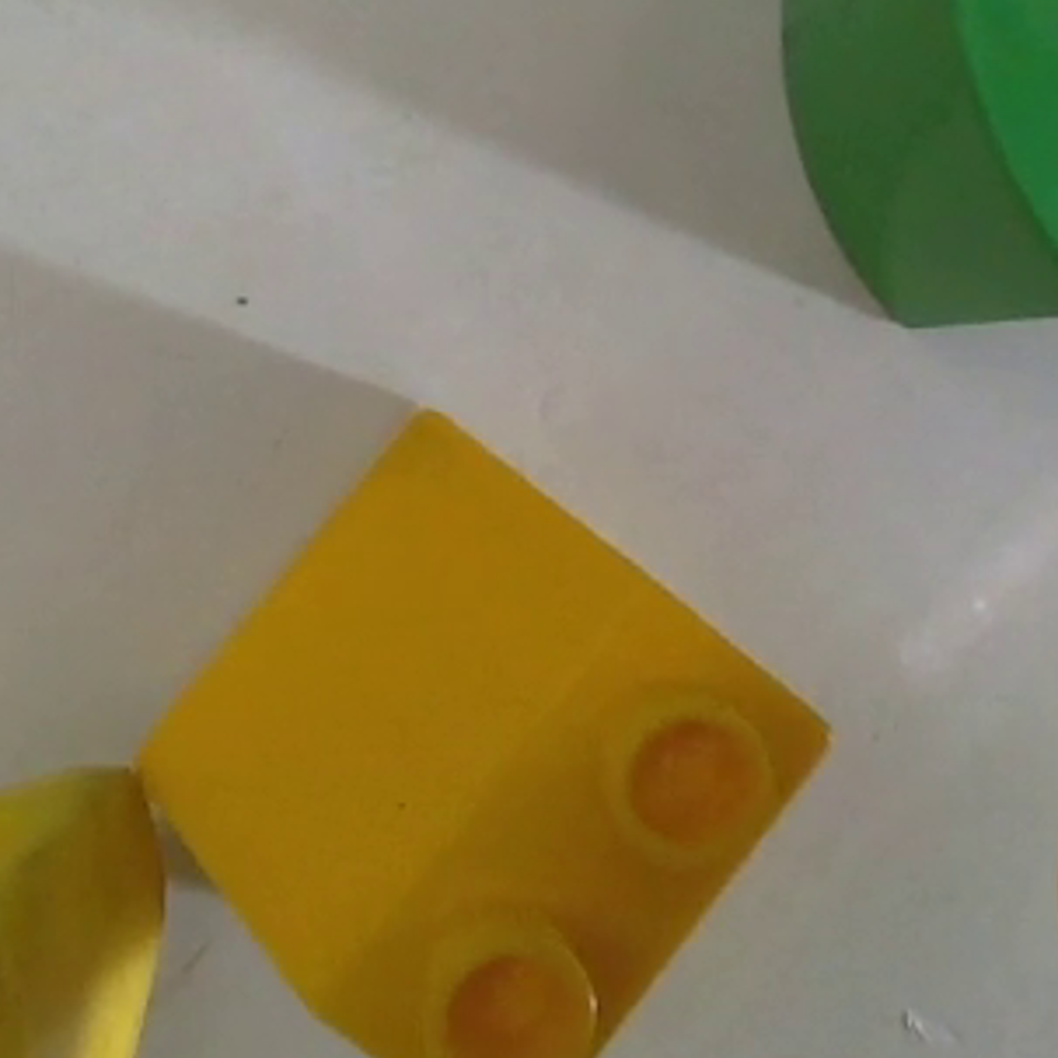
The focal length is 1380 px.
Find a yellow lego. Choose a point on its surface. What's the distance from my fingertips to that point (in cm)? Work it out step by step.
Where the fingertips would meet: at (611, 837), depth: about 9.4 cm
Yellow lego: at (473, 766), depth: about 8.1 cm
Ahead = object depth - fingertip depth = 8.1 - 9.4 = -1.3 cm
Right of the fingertips: about -0.8 cm
Down from the fingertips: about -0.9 cm
Total distance = sqrt(ahead^2 + right^2 + down^2) = sqrt((-1.3)^2 + (-0.8)^2 + (-0.9)^2) = 1.8 cm
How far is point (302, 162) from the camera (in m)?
0.107
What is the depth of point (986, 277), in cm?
9.5
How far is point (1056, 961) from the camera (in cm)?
11.6
